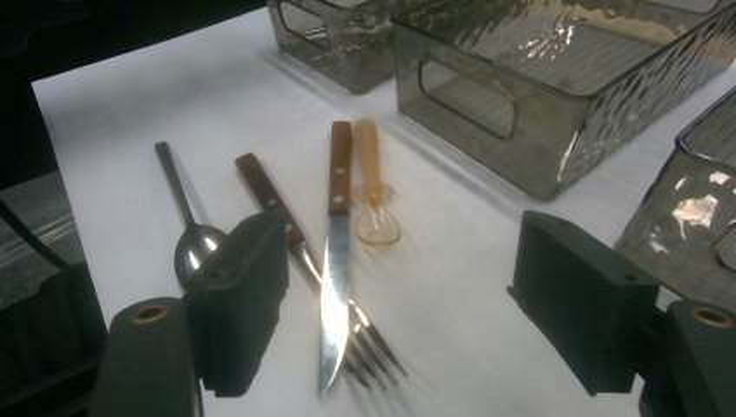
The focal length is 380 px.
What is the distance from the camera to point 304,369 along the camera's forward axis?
0.600 ft

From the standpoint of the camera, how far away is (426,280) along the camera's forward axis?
0.688 ft

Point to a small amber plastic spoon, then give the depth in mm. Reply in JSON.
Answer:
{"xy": [374, 197], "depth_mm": 246}

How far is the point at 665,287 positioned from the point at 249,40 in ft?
1.484

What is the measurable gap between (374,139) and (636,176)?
0.178m

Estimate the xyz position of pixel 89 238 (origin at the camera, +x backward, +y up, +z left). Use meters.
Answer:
(-0.253, -0.020, 0.188)

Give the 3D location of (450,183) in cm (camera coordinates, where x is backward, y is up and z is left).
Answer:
(-25.9, 1.8, -5.7)

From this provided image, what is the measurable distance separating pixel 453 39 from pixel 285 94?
15.9 centimetres

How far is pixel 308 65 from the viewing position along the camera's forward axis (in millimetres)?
385

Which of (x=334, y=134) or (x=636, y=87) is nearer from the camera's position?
(x=636, y=87)

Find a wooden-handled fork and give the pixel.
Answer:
[292,228]

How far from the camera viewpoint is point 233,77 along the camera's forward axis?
0.386 meters

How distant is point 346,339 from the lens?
0.188 meters

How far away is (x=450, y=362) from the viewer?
17.9 cm

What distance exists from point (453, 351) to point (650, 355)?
0.408 ft

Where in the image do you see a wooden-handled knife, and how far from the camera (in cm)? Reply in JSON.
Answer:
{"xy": [335, 252], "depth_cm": 22.3}

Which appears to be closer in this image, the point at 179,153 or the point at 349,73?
the point at 179,153

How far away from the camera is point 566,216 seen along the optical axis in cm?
23.1

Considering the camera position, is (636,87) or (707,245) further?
(636,87)

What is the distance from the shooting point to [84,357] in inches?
10.11
